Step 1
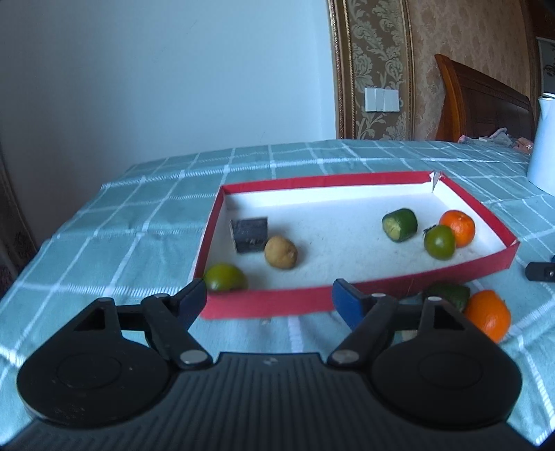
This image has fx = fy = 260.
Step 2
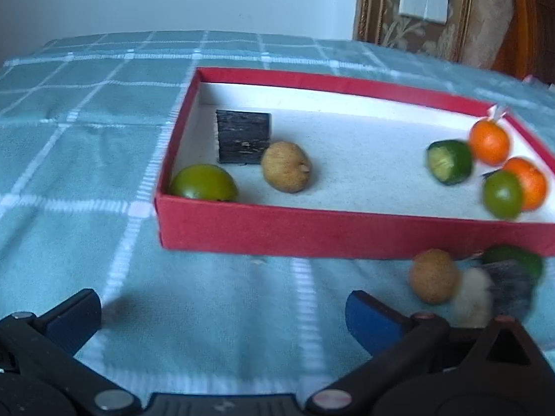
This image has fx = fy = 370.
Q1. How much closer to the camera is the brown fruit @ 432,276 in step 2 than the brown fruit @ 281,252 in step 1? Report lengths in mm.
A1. 67 millimeters

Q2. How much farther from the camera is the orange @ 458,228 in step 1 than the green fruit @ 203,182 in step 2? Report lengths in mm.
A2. 40 millimeters

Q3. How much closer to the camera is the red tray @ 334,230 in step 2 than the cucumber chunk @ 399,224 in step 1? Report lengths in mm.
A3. 70 millimeters

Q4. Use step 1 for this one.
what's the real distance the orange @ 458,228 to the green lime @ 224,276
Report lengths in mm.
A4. 232 millimeters

